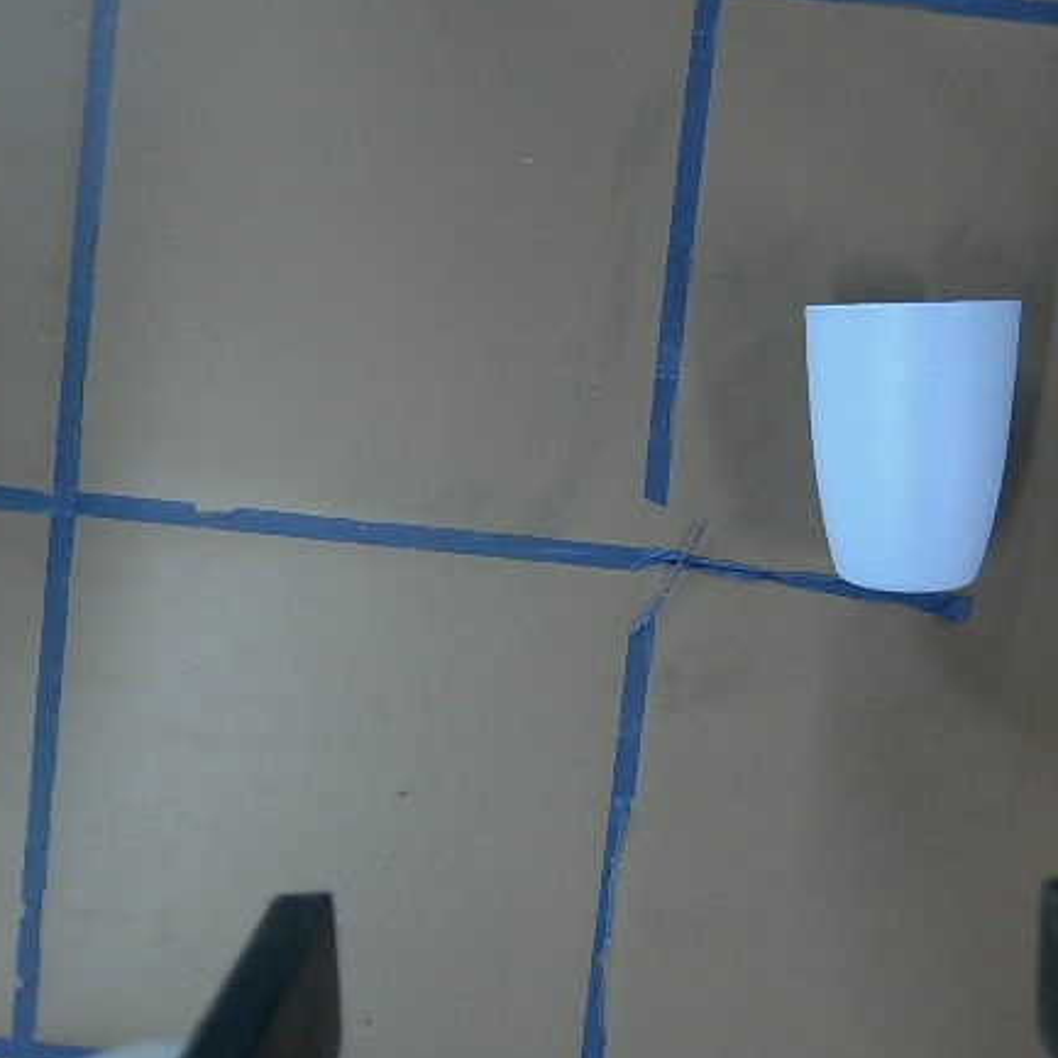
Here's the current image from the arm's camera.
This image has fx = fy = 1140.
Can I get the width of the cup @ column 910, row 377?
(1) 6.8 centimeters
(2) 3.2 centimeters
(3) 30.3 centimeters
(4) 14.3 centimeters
(1) 6.8 centimeters
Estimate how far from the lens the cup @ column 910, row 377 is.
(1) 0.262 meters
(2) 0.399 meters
(2) 0.399 meters
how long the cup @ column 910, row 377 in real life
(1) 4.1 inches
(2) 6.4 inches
(1) 4.1 inches
